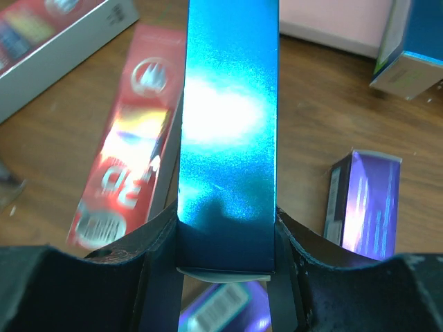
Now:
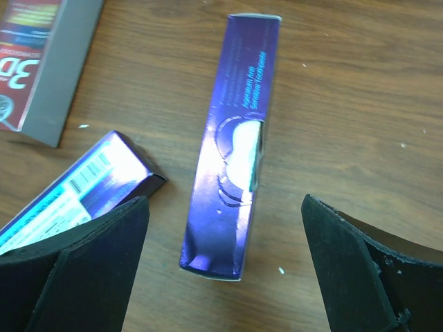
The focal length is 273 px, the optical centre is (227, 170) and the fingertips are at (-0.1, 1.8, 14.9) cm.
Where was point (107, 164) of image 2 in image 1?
[236, 300]
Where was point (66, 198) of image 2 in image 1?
out of view
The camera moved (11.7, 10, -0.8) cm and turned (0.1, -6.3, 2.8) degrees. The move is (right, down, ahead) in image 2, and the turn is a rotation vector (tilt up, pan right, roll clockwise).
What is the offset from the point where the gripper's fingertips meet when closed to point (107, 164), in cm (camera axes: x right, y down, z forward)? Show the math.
In image 1: (236, 300)
Lens distortion: small
With the camera's turn undone = (236, 300) rotated by (-0.1, 6.3, -2.8) degrees = (273, 301)
Shift in x = 273 - 107 = 166 px
Pixels from centre = 273 - 227 = 46 px
Depth = (focal length · move right - pixels from centre · move ahead) / shift = (273 · 11.7 - 46 · (-0.8)) / 166 = (3194.1 - (-36.8)) / 166 = 3230.9 / 166 = 19.5 cm
Right of the camera = (x - centre x) · depth / focal length = (107 - 227) · 19.5 / 273 = -8.6 cm
Down from the camera = (y - centre y) · depth / focal length = (164 - 170) · 19.5 / 273 = -0.4 cm
Offset = (right, down, depth) - fingertips = (-8.6, -0.4, 19.5) - (-0.1, 1.8, 14.9) = (-8.5, -2.2, 4.6) cm
Between the fingers? no
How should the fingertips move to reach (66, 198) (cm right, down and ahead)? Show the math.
In image 1: out of view, so can't triangulate
Estimated depth ≈ 19.2 cm
Right of the camera ≈ -11.5 cm
Down from the camera ≈ 2.0 cm
Offset = (right, down, depth) - fingertips = (-11.5, 2.0, 19.2) - (-0.1, 1.8, 14.9) = (-11.4, 0.2, 4.3) cm
Between the fingers? no
